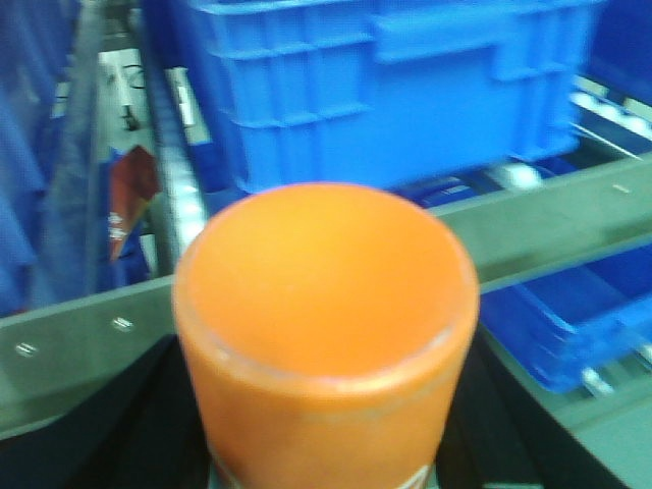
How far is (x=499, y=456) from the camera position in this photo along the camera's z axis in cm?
7.1

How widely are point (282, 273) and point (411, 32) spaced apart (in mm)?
307

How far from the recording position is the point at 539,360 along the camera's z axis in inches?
37.99

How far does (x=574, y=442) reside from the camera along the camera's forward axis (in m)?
0.072

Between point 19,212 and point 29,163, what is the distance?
54 millimetres

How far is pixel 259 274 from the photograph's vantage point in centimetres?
7.9

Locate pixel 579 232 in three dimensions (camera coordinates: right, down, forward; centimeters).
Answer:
(24.6, 1.1, 46.8)

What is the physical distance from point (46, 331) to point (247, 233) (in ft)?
0.928

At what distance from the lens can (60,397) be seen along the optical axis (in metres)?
0.339

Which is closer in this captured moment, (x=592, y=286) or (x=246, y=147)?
(x=246, y=147)

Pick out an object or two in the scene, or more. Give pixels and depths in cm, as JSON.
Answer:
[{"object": "orange cylinder", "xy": [327, 317], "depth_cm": 7.3}]

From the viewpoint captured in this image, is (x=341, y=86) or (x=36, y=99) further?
(x=36, y=99)

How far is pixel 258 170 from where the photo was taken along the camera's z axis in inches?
15.07

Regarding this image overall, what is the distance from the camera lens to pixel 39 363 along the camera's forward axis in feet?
1.066

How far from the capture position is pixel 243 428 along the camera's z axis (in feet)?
0.240

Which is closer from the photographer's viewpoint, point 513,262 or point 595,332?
point 513,262

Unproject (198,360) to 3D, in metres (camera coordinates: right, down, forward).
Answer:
(-0.016, 0.020, 0.072)

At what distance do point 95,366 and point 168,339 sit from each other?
0.272 metres
